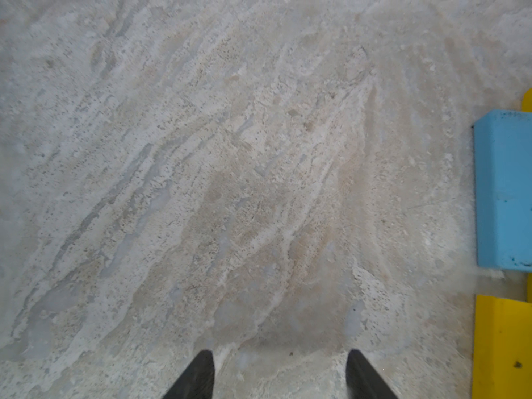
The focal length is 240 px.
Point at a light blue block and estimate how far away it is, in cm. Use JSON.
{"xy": [508, 157], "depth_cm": 13.9}
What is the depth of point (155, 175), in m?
0.156
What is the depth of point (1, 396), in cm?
13.8
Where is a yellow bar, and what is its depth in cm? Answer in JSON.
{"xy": [513, 332], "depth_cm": 12.5}
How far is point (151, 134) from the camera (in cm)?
16.0
